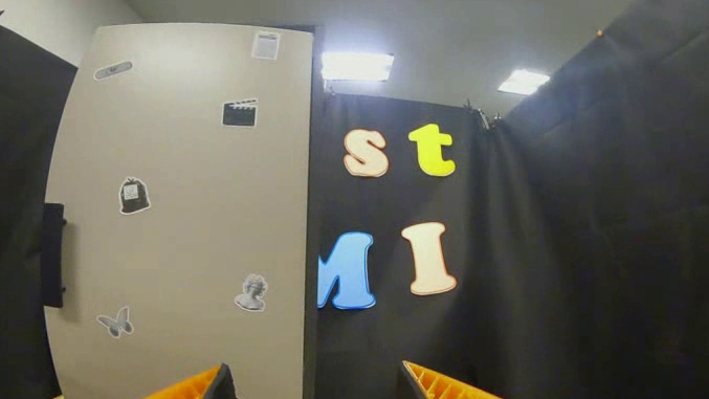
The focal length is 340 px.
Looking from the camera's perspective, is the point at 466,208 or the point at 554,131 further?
the point at 466,208

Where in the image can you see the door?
(184,252)

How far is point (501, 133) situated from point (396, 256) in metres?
0.727

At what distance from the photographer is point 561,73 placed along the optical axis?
87.9cm

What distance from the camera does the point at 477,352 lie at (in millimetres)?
971

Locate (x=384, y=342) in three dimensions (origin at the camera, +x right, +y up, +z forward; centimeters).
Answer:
(11.2, -52.8, 100.6)

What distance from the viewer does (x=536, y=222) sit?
0.997 meters

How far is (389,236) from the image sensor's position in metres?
1.177

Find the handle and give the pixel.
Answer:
[53, 255]

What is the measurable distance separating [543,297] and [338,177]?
2.813ft

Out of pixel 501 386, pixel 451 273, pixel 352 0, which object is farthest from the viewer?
pixel 352 0

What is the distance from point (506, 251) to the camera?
106.9 centimetres

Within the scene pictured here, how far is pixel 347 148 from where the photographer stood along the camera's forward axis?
1.297 m

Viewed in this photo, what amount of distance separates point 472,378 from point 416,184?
0.834m

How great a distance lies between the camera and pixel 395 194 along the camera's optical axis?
1255mm

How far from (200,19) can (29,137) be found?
71.06 inches

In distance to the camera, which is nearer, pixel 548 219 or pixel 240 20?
pixel 548 219

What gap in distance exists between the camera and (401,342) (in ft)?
3.305

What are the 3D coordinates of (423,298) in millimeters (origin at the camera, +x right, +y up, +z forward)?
(242, -377, 1078)
